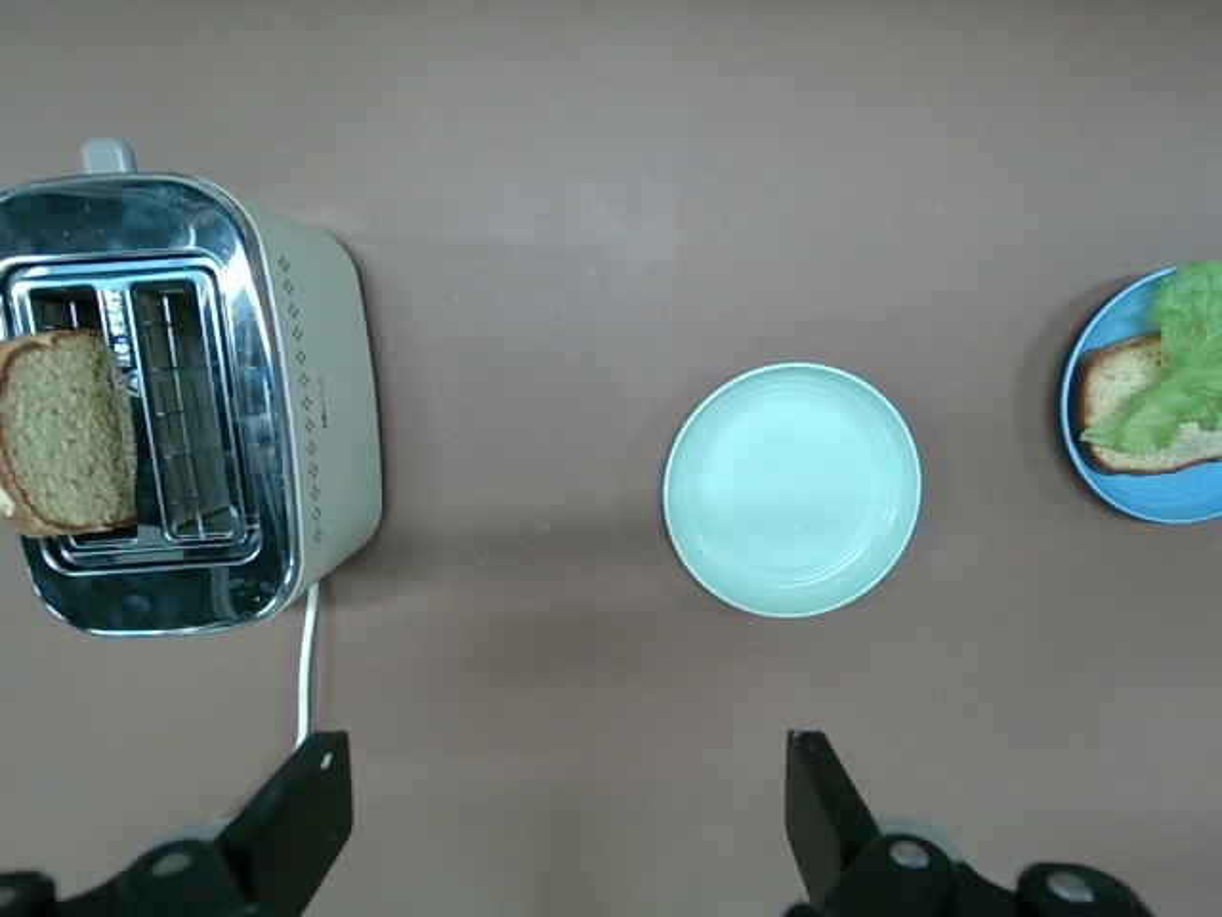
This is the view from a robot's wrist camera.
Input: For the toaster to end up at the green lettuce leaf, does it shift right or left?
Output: right
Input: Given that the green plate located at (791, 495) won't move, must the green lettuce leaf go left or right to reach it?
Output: left
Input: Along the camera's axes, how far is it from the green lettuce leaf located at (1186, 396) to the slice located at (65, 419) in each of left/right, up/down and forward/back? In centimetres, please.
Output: left 71.0, down 2.8, back 16.5
